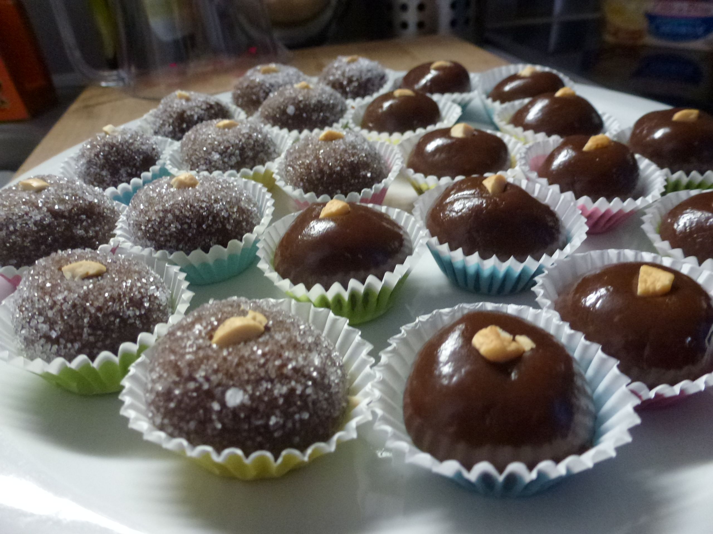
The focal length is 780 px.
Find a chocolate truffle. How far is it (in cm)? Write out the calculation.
Location: (247, 379)
Edge pixels: (148, 371), (346, 389)
Apparent size = √((346 - 148)² + (389 - 371)²) = 199 px
Physical size ≈ 3.2 cm
Distance from the camera = focal length × physical size / apparent size = 780 × 3.2 / 199 = 12.5 cm
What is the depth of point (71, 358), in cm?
14.1
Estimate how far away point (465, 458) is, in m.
0.119
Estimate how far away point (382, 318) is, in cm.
16.9
